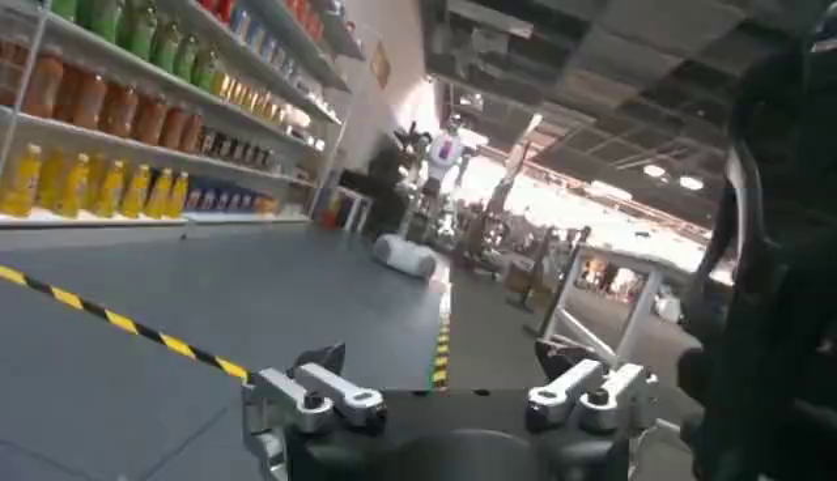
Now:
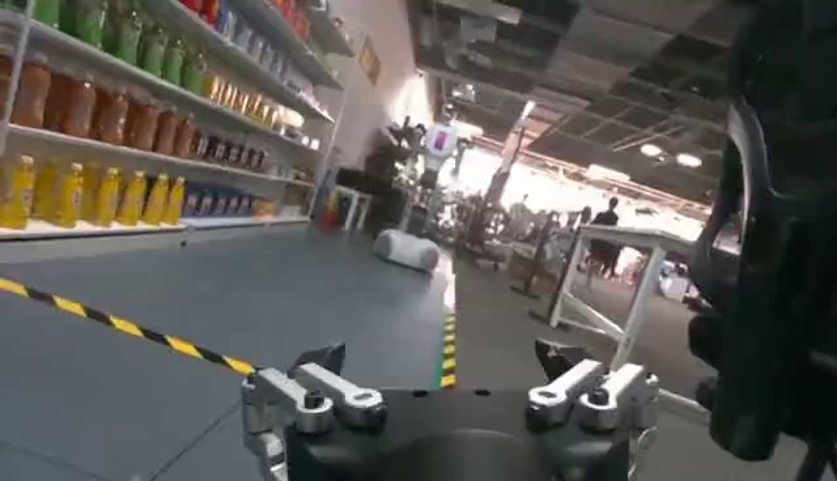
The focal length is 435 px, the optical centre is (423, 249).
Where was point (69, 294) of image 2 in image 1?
[67, 285]
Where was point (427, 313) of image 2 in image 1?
[421, 321]
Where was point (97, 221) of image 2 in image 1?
[99, 212]
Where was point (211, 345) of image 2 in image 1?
[202, 345]
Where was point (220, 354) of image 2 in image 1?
[212, 355]
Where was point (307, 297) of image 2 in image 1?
[303, 299]
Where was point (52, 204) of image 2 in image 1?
[56, 193]
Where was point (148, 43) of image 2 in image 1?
[162, 40]
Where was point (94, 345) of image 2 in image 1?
[89, 340]
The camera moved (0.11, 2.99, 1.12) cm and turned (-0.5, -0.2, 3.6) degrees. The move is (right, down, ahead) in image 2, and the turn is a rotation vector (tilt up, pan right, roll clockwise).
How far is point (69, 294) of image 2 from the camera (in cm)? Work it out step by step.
Match in image 1: (67, 285)
Lens distortion: small
Corrected for the turn = (67, 285) rotated by (0.5, 0.2, -3.6) degrees = (73, 303)
Parallax in y = 303 - 294 = 9 px, too small to triangulate
Depth by eye ≈ 137.9 cm
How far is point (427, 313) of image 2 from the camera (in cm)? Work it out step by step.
Match in image 1: (421, 321)
Lens distortion: small
Corrected for the turn = (421, 321) rotated by (0.5, 0.2, -3.6) degrees = (427, 317)
Parallax in y = 317 - 313 = 4 px, too small to triangulate
Depth by eye ≈ 256.6 cm
